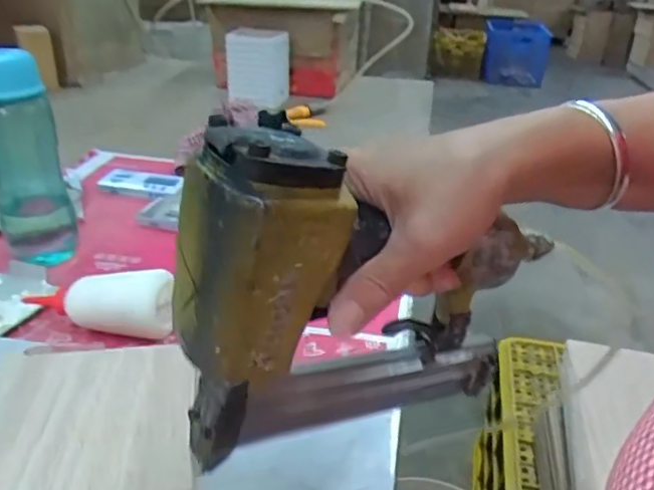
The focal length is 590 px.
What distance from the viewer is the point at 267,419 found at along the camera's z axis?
0.30m

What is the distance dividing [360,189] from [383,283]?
0.152 feet

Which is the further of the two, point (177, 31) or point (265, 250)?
point (177, 31)

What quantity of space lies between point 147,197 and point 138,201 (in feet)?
0.04

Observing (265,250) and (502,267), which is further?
(502,267)

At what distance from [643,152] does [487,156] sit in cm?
9.8

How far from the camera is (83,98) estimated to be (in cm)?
137.9

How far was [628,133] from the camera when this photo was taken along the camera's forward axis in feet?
1.03

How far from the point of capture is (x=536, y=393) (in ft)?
3.52

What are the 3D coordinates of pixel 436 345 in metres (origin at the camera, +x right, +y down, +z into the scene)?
(0.068, 0.062, 0.362)

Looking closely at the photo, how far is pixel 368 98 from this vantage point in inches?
49.75

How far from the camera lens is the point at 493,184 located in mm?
279

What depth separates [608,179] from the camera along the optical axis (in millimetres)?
305

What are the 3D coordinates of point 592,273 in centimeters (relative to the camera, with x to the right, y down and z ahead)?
(78.0, 8.4, 170.1)

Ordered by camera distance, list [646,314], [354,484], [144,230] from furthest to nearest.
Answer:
1. [646,314]
2. [144,230]
3. [354,484]

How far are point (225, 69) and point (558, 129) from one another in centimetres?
122.6

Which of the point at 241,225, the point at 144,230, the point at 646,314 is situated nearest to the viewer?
the point at 241,225

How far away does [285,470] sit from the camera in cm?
40.1

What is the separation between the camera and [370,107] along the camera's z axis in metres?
1.28

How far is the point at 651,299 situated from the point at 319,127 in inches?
47.02

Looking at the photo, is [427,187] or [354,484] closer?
[427,187]

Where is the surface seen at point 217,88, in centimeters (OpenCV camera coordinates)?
(-27.0, -38.7, 147.5)

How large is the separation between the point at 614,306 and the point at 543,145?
1.67 meters
